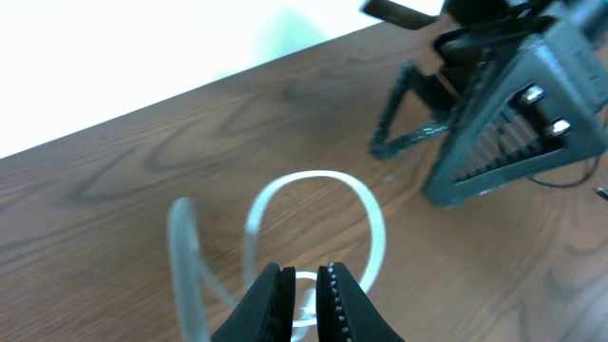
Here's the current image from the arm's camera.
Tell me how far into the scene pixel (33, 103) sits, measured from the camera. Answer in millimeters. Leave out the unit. 360
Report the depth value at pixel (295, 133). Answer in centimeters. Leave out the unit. 47.8
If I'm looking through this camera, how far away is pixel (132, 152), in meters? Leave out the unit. 0.415
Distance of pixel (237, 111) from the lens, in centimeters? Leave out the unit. 48.6
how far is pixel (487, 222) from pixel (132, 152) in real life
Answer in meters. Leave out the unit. 0.502
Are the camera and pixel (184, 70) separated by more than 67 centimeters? No
